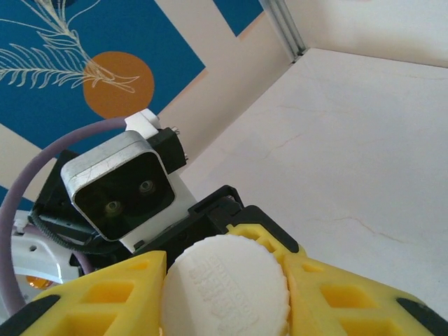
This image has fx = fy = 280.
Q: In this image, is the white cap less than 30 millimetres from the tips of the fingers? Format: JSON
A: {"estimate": true}
